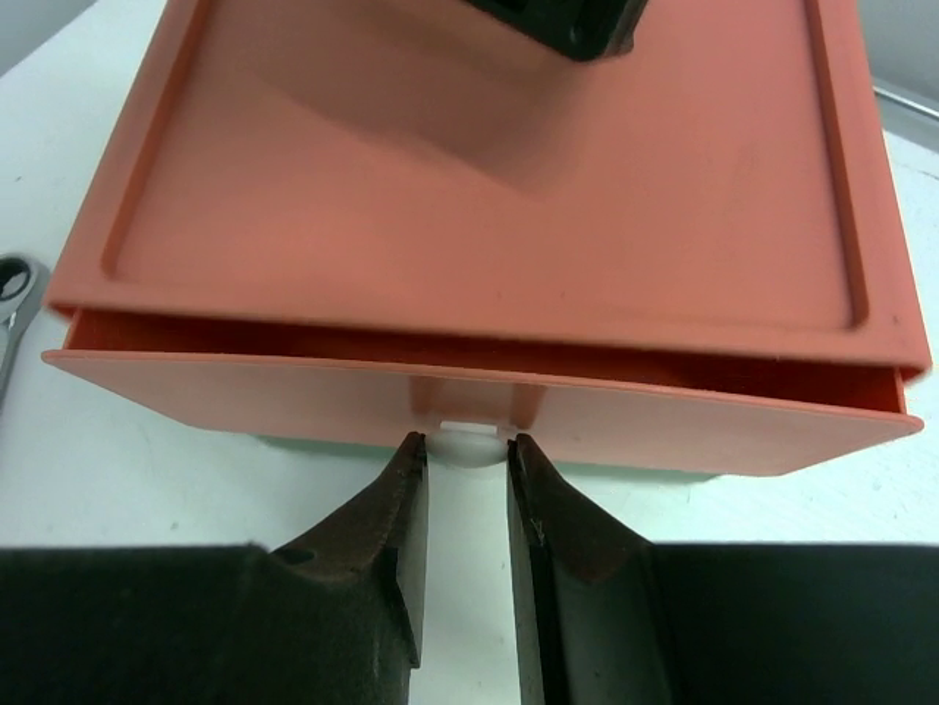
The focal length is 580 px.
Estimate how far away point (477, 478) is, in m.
0.252
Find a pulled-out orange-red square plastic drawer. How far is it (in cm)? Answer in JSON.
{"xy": [370, 221], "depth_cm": 13.0}
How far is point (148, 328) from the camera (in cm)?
14.3
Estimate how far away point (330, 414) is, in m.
0.151
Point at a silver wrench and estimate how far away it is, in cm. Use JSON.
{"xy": [24, 278], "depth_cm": 29.5}
